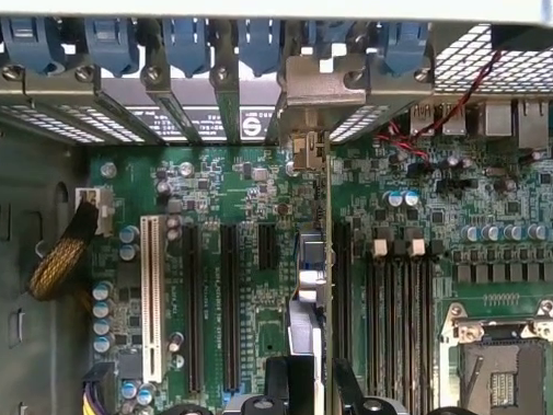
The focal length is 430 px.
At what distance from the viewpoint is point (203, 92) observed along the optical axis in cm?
13.6

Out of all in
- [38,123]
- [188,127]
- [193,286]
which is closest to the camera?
[38,123]

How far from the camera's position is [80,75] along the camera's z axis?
0.124 m

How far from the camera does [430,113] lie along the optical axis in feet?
0.755

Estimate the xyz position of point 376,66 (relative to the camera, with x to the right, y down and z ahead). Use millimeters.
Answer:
(30, -43, 130)

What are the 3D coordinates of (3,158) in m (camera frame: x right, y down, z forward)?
(-0.103, -0.019, 0.161)

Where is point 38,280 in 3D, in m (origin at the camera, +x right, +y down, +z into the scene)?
(-0.091, 0.028, 0.164)

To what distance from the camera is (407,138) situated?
9.39 inches

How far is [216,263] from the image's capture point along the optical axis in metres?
0.237

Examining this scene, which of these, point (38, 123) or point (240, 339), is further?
point (240, 339)

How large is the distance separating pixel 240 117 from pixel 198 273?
0.099 metres

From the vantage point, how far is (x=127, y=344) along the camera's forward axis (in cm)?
23.1

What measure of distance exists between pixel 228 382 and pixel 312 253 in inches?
4.89

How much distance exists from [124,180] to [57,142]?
3.9cm

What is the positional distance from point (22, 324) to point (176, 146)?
114 millimetres

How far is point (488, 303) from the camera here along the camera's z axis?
0.248 m

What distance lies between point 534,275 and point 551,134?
84 millimetres

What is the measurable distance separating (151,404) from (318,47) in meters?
0.202

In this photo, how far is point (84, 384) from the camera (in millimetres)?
207

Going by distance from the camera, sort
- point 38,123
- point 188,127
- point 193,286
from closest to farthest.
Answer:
1. point 38,123
2. point 188,127
3. point 193,286

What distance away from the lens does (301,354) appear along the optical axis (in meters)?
0.124

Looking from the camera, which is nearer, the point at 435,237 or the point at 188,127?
the point at 188,127
